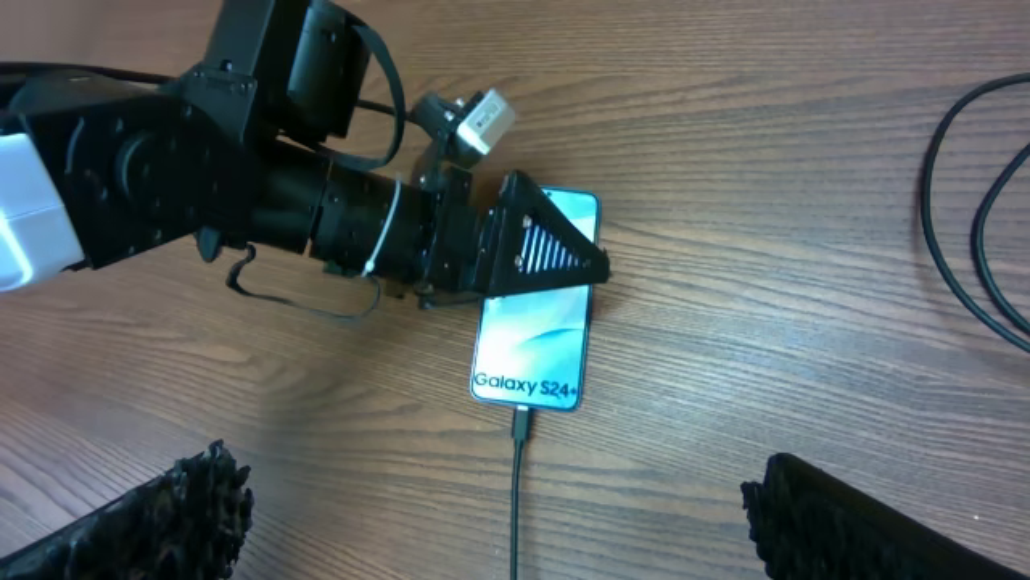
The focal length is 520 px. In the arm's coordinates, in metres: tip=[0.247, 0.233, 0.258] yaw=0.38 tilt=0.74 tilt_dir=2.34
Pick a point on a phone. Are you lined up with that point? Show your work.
Phone: at (535, 324)
Where the gripper would land, going straight down: (649, 436)
Error right in the image: about -0.075 m
Error up in the image: about 0.076 m
Image right, in the arm's axes = (cos(yaw), sin(yaw)) = (cos(0.38), sin(0.38)) = (0.929, 0.371)
Image up, in the arm's axes = (-sin(yaw), cos(yaw)) = (-0.371, 0.929)
Move = error right * image right + error up * image up = -0.075 * (0.929, 0.371) + 0.076 * (-0.371, 0.929) = (-0.098, 0.043) m
Goal = tip + move = (0.247, 0.233) + (-0.098, 0.043) = (0.149, 0.276) m
Length of the move = sqrt((-0.098)^2 + 0.043^2) = 0.107 m
Lined up (within 0.02 m)? 0.107 >= 0.02, so no
